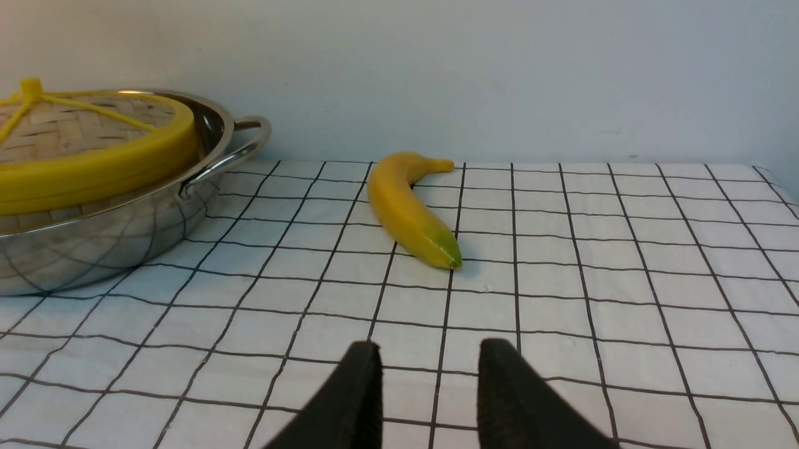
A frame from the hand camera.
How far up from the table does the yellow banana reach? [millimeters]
35
